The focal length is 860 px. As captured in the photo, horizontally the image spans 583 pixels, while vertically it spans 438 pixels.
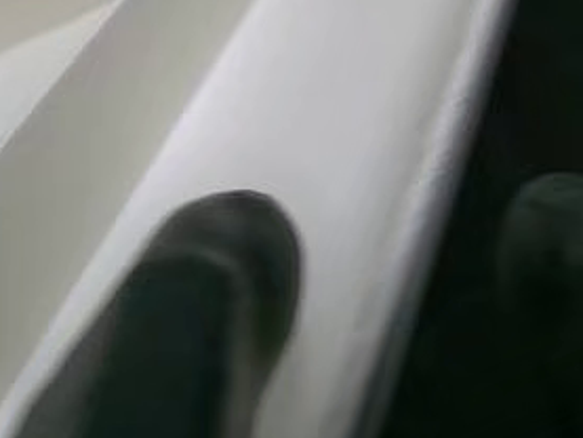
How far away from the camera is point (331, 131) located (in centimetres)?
14.4

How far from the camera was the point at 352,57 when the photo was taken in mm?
157

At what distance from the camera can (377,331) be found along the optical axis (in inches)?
3.54

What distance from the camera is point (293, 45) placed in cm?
16.1

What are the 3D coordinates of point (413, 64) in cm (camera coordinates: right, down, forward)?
(2.2, -2.8, 15.2)

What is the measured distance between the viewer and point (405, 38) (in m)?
0.158

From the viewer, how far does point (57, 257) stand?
0.415 ft

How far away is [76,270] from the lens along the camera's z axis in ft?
0.424

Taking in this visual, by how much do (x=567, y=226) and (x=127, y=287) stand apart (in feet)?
0.141

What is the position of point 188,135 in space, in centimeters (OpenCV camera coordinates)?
(-1.8, -1.5, 15.0)

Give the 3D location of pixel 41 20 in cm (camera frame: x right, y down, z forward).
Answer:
(-5.0, -4.0, 16.9)

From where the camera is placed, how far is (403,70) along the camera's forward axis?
152mm

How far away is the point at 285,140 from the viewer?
0.474ft
